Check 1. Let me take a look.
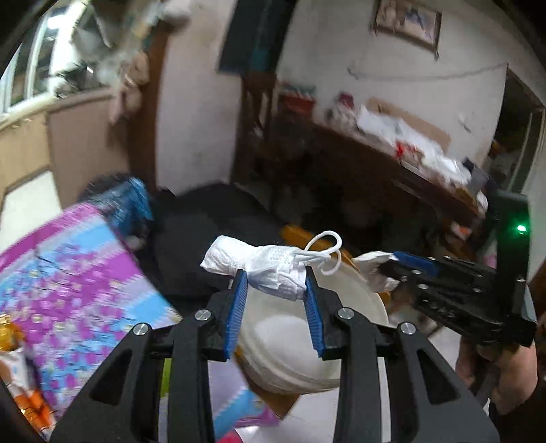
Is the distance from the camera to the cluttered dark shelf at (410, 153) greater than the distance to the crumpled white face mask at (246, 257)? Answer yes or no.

Yes.

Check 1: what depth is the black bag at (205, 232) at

88.1cm.

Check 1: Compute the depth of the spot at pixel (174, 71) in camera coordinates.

71.2cm.

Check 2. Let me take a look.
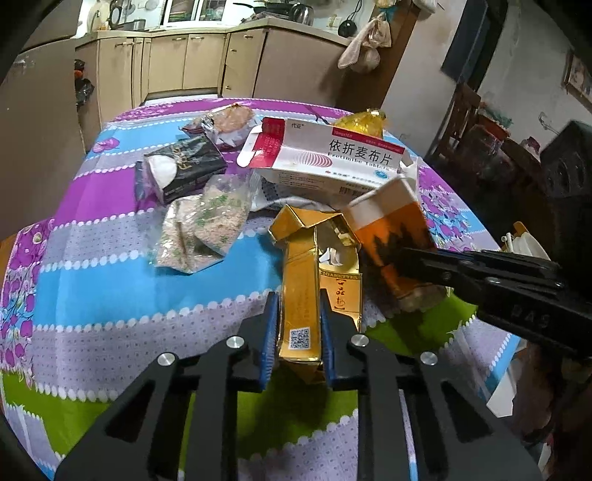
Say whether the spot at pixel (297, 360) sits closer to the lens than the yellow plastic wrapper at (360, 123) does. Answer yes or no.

Yes.

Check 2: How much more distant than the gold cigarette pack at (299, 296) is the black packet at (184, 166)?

4.4cm.

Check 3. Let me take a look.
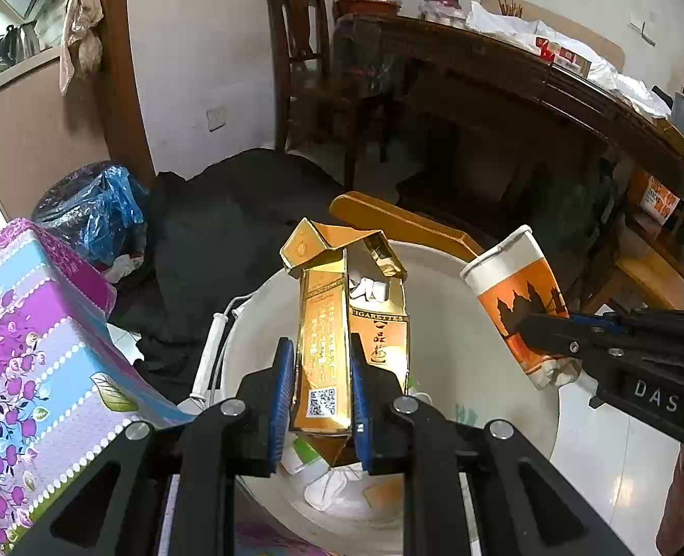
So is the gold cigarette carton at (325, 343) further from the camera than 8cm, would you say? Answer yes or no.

Yes.

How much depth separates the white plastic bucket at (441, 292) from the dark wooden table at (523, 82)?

7.8cm.

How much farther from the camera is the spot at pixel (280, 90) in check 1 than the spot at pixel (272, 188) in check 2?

130.9cm.

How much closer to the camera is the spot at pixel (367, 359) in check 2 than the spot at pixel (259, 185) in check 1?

170.5cm.

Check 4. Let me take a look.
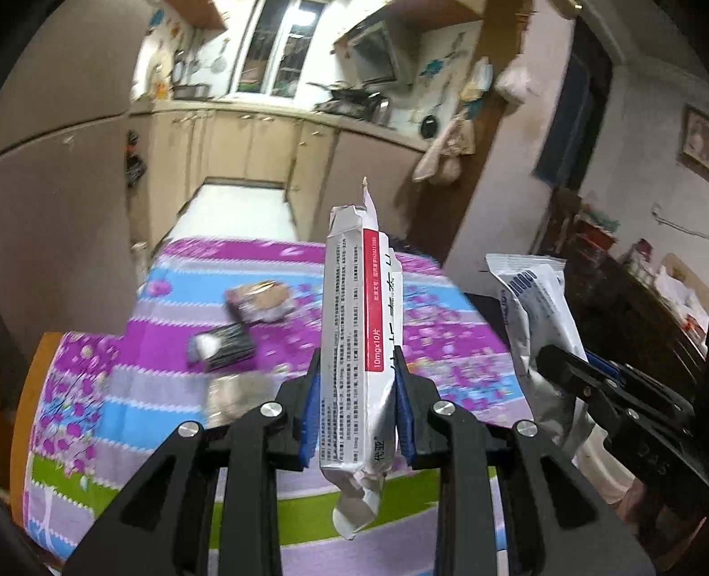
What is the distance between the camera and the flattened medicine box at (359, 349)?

9.6cm.

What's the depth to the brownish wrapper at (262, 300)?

31.9cm.

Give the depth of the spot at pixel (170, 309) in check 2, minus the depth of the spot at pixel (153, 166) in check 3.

-78.2cm.

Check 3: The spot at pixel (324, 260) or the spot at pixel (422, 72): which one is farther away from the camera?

The spot at pixel (422, 72).

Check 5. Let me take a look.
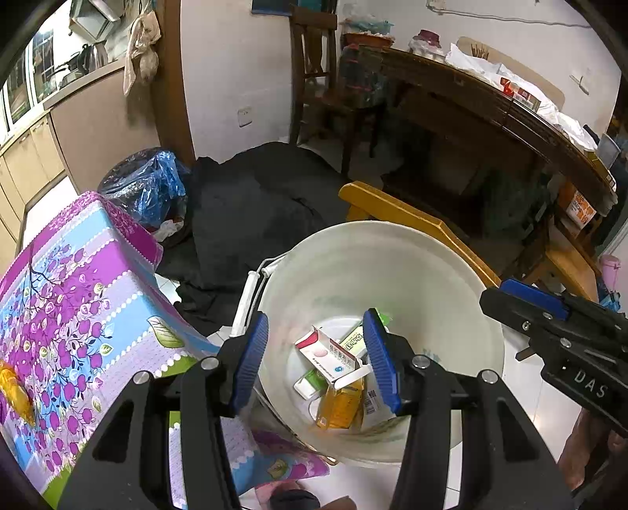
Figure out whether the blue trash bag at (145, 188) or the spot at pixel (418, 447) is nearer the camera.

The spot at pixel (418, 447).

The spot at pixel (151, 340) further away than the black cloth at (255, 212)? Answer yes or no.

No.

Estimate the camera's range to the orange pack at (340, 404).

29.6cm.

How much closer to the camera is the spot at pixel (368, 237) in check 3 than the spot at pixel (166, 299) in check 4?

16.5cm.

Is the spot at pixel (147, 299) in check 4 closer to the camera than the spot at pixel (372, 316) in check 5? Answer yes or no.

No.

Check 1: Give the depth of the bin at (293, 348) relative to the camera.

40.1cm.

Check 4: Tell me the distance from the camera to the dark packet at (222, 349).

25.8cm.

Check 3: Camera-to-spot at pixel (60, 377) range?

16.9cm.

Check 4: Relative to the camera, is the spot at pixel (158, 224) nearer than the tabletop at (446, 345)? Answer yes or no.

No.

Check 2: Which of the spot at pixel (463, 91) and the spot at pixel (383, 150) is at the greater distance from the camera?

The spot at pixel (463, 91).

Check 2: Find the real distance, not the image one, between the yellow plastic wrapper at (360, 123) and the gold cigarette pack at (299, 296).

13.9cm.

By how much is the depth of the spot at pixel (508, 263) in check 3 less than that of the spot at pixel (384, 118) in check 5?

106.9cm.

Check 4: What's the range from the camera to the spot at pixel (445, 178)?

106.1cm.

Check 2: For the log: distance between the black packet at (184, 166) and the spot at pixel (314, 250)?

12.4cm.

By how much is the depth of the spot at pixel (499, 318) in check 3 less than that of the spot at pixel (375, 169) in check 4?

102.5cm.

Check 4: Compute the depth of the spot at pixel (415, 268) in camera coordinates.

58.9cm.

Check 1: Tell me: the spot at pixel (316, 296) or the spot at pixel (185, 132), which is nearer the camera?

The spot at pixel (316, 296).

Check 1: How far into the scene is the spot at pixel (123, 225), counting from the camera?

73.1cm.

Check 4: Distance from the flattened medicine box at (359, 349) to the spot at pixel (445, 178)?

114.5cm.

